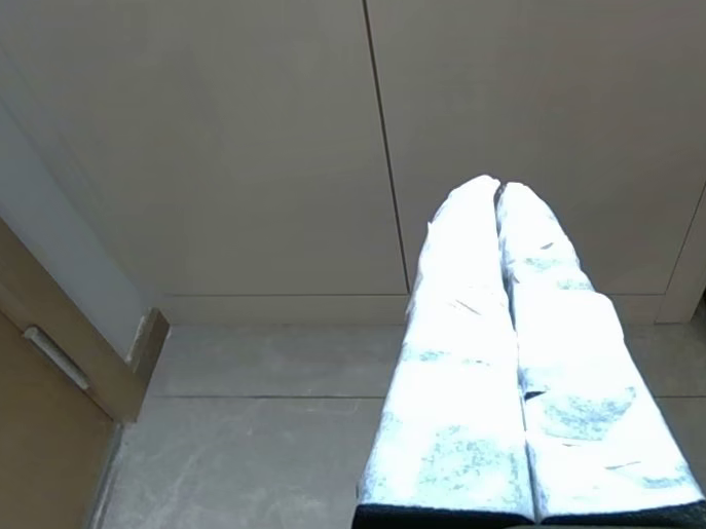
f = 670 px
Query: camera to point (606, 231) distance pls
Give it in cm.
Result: 103.2 cm
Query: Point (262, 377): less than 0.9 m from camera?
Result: No
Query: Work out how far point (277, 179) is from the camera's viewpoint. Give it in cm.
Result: 103.4 cm
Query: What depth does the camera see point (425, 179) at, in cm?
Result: 99.4 cm
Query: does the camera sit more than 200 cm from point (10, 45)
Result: No
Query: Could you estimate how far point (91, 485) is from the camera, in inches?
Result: 47.1 in
